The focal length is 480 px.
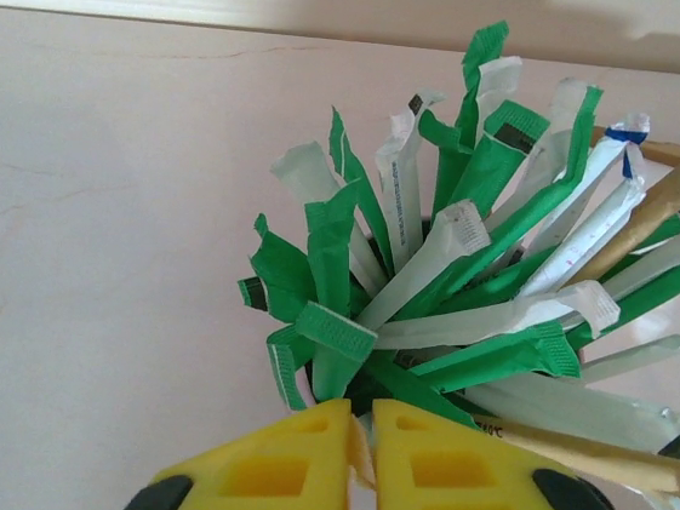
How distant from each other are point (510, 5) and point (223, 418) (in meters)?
0.363

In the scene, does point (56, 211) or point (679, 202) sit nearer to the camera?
point (679, 202)

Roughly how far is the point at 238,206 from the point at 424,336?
224 millimetres

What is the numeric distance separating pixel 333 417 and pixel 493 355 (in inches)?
2.36

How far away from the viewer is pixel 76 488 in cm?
27.0

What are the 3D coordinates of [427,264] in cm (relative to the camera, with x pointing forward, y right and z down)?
(13.2, 2.4, 0.3)

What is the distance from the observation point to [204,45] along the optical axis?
36.0 cm

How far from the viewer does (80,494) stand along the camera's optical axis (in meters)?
0.270

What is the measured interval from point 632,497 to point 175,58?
1.475ft

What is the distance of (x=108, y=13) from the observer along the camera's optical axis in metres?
0.353

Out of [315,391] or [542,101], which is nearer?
[315,391]

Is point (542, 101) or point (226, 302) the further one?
point (542, 101)

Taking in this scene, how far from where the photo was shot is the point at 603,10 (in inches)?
14.48

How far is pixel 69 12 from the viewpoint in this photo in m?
0.349

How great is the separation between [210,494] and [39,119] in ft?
1.128

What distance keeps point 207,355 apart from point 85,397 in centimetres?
7.2

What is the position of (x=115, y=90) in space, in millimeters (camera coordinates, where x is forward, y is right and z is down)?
(338, -159, -117)

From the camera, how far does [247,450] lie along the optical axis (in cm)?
7.3

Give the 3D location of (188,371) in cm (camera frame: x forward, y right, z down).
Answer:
(29.7, -9.3, 7.2)

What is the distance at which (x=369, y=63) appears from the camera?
1.248 ft

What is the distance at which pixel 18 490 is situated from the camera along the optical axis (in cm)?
26.6

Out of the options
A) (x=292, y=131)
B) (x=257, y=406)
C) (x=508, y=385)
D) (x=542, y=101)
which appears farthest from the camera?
(x=542, y=101)

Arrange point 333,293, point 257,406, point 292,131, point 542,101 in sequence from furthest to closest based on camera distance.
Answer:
point 542,101 → point 292,131 → point 257,406 → point 333,293
